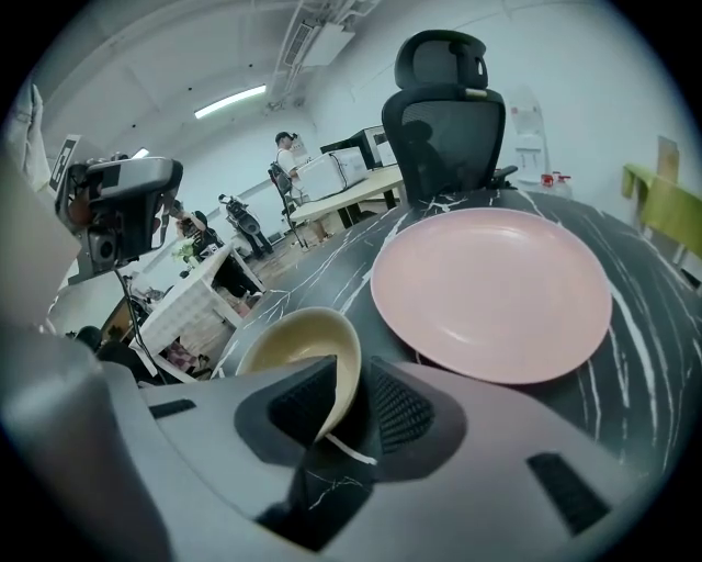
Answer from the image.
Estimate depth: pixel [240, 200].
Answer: 300.0 centimetres.
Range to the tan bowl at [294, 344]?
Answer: 15.4 centimetres.
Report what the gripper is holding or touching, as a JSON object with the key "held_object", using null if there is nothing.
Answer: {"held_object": "tan bowl"}
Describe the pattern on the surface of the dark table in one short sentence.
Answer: The dark tabletop has white, marble-like veins running across it.
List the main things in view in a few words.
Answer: Pink plate, tan bowl, dark table, office chair, gripper, people, desks
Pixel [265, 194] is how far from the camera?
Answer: 357.4 centimetres.
